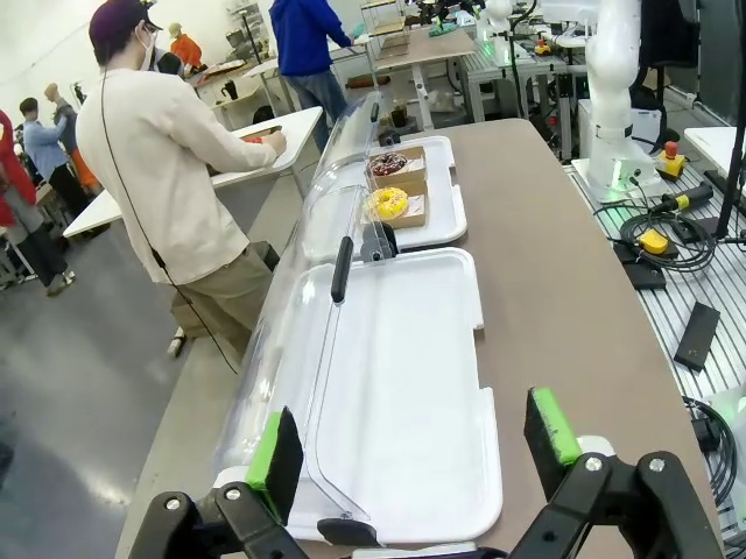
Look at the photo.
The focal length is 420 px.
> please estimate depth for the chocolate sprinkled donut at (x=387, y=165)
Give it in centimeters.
94.0 cm
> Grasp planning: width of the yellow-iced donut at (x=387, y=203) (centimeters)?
6.4 cm
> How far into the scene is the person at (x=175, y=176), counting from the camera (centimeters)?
88.7 cm
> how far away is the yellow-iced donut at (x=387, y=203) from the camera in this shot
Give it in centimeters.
82.6 cm
